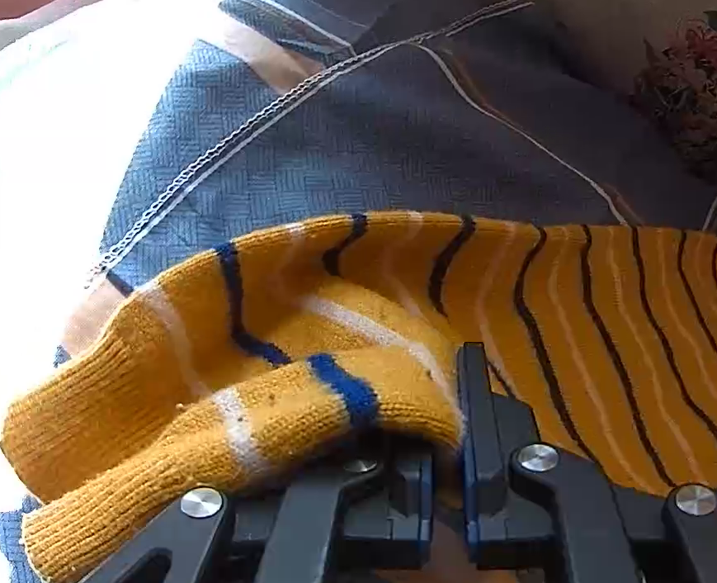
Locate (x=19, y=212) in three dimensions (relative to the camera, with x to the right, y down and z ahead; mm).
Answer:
(-122, -22, 150)

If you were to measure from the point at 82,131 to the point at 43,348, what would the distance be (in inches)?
3.46

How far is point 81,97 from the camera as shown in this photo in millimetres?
179

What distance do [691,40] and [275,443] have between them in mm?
316

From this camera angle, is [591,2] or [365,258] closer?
[365,258]

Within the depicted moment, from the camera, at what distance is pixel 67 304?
0.468 feet

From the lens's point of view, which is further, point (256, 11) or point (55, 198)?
point (256, 11)

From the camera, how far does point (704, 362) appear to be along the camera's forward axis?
0.713ft

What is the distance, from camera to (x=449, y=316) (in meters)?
0.18

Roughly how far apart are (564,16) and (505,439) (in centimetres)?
30.9

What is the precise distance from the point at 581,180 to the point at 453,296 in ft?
0.40

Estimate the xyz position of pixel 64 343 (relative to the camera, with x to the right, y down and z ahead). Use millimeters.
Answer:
(-90, 18, 136)

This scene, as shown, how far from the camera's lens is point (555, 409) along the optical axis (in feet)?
0.59

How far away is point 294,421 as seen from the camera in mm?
81

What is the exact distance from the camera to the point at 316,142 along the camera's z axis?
204 millimetres

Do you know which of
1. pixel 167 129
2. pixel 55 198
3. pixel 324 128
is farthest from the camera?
pixel 324 128

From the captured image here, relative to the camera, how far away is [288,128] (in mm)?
202

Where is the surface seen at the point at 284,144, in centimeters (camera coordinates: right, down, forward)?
(-3.1, -5.8, 19.9)

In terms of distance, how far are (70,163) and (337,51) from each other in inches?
5.33

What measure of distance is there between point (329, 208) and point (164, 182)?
6.4cm

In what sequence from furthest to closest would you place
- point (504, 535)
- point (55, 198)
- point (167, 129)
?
point (167, 129)
point (55, 198)
point (504, 535)

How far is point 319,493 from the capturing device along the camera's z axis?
0.07m

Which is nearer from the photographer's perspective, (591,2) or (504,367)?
(504,367)
